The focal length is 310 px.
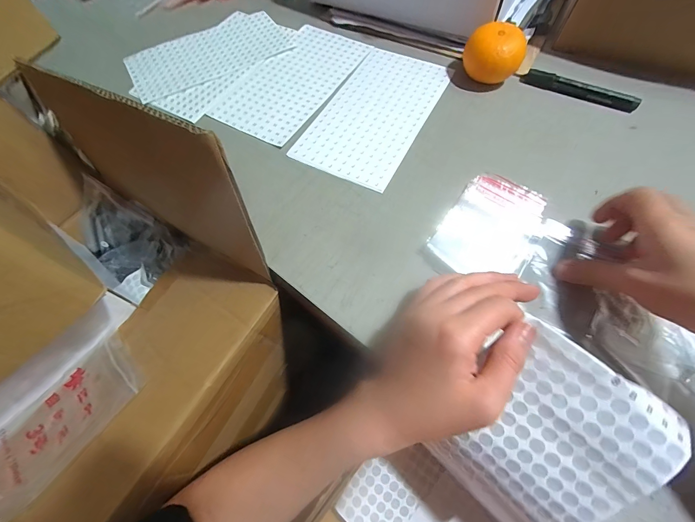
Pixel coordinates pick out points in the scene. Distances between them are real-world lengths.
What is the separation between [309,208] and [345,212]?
0.132ft

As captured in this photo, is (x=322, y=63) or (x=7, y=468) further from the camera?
(x=322, y=63)

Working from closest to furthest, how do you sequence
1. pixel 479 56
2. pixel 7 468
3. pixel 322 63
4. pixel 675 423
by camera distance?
pixel 675 423, pixel 7 468, pixel 479 56, pixel 322 63

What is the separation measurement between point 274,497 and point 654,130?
55.8 cm

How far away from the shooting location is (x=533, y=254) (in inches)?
11.79

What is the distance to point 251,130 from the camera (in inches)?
15.22

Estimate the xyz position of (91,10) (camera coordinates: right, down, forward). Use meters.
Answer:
(-0.446, -0.437, 0.539)

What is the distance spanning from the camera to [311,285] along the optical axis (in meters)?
0.295

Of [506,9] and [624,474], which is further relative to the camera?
[506,9]

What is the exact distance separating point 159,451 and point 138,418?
42 millimetres

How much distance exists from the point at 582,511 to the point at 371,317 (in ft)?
0.649

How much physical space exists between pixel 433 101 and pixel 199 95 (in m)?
0.312

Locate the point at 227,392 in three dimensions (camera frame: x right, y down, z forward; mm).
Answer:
(-124, 137, 320)

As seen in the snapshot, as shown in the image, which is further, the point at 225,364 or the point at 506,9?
the point at 506,9

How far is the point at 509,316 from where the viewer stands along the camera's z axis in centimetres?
21.3

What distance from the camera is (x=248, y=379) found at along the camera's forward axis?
344 mm

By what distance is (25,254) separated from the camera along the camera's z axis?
0.238 m

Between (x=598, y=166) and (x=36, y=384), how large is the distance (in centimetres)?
66.6

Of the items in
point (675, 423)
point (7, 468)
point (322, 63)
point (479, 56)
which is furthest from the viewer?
point (322, 63)

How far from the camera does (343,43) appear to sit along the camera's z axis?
1.502ft

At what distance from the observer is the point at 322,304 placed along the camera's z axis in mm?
286

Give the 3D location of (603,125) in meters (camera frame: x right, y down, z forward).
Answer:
(0.313, -0.165, 0.378)

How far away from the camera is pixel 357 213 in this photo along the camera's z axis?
12.91 inches
